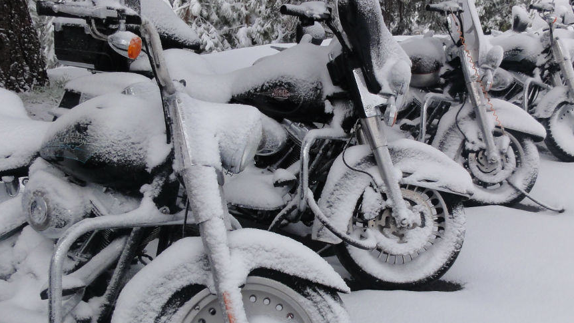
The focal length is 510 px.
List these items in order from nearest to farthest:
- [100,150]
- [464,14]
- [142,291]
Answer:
1. [142,291]
2. [100,150]
3. [464,14]

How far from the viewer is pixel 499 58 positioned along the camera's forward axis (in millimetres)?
3796

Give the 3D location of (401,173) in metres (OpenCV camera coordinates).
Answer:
(0.60, 0.06, 2.65)

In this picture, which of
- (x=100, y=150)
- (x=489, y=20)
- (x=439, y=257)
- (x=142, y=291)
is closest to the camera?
(x=142, y=291)

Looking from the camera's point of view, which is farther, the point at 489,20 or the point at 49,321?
the point at 489,20

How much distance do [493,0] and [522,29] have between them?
1297 centimetres

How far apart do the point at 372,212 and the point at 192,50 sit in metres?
1.61

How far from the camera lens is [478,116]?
3.54 metres

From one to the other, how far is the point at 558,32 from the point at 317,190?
3901 millimetres

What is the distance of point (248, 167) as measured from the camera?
10.2 feet

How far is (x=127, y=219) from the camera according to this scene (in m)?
1.90

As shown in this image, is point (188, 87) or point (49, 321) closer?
point (49, 321)

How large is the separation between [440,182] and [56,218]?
1.83 metres

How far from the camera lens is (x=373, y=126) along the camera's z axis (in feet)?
8.45

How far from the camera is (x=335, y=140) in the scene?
2859mm

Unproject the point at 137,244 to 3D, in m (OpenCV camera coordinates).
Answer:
(-0.58, 0.33, 2.02)

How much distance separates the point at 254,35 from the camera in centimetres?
1619

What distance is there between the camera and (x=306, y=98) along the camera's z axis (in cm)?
285

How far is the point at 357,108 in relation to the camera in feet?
8.63

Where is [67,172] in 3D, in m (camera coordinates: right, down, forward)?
(-0.91, 0.05, 2.18)

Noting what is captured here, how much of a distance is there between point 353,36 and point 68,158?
55.2 inches

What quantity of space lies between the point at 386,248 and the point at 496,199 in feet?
5.32

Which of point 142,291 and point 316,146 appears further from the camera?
point 316,146
